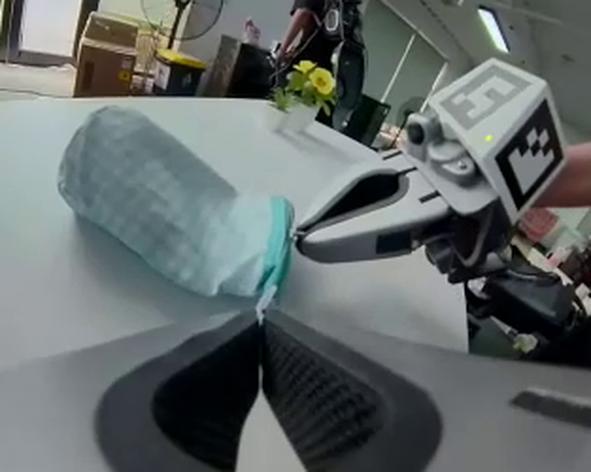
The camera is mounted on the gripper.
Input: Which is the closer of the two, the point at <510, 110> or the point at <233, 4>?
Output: the point at <510, 110>
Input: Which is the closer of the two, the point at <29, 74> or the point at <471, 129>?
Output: the point at <471, 129>
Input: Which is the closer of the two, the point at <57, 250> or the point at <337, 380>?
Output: the point at <337, 380>
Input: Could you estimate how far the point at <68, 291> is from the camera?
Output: 0.143 metres
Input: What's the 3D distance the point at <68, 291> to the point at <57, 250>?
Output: 0.036 metres
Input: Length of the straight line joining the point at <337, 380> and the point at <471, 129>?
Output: 0.161 metres
